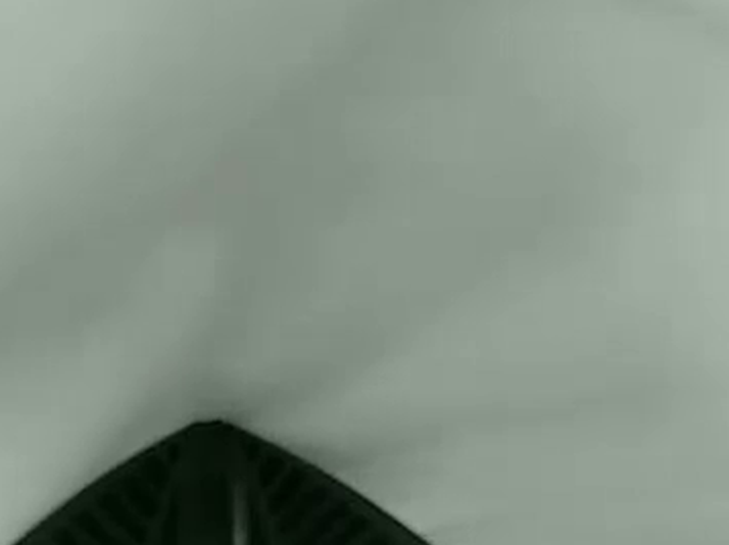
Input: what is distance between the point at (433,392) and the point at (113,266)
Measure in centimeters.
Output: The distance is about 6 centimeters.
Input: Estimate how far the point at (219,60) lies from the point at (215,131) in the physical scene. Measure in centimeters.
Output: Looks like 1 centimeter.
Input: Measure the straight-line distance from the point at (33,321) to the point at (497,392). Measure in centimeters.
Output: Looks like 8 centimeters.
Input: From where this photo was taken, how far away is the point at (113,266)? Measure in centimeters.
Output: Roughly 14 centimeters from the viewpoint.
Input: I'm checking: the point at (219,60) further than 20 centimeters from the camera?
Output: Nope.
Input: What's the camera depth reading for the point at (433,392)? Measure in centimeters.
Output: Its depth is about 15 centimeters.
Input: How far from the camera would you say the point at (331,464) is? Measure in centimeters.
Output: It's roughly 15 centimeters from the lens.
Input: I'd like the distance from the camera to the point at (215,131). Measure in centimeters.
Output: The camera is 13 centimeters from the point at (215,131).
